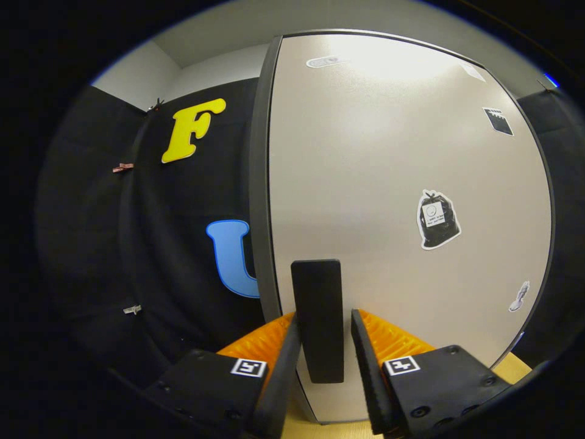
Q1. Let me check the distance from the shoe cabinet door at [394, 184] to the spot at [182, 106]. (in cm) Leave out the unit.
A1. 95.3

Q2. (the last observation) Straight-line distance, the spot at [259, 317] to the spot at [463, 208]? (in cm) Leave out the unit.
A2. 62.2

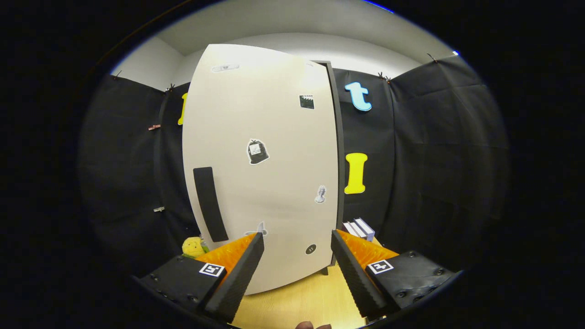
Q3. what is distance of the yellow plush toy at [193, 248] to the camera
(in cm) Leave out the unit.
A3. 49.4

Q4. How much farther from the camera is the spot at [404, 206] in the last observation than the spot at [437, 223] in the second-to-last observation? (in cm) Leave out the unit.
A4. 62.5

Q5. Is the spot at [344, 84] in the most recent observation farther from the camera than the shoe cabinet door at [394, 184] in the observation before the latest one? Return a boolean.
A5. True

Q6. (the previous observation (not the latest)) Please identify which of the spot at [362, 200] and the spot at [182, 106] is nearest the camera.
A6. spot at [362, 200]

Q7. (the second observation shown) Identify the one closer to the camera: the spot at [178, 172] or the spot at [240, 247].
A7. spot at [240, 247]

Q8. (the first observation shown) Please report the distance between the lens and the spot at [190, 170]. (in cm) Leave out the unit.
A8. 62.5

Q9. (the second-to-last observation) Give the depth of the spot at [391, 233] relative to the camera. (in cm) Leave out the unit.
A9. 13.9

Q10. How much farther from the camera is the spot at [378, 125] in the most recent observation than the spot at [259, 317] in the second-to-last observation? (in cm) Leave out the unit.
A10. 25.1

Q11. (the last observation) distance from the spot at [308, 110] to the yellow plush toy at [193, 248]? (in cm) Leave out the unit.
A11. 79.2

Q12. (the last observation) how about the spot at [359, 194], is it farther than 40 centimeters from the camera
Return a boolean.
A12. True

